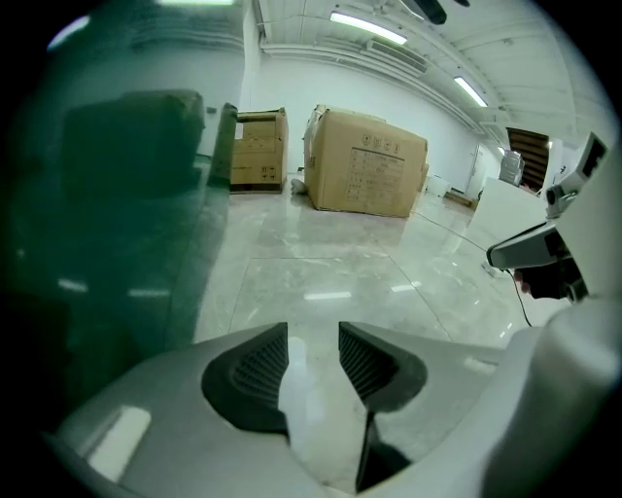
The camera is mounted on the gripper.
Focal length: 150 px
How much more distant than point (415, 326) is point (357, 219)?
Answer:
Depth difference is 0.424 m.
How far from the camera would you say point (335, 221) is?
Answer:
0.605 m or so.
How far would I have to move to get from point (293, 323) to point (319, 128) in a straight line?
Answer:
The distance is about 0.722 m.
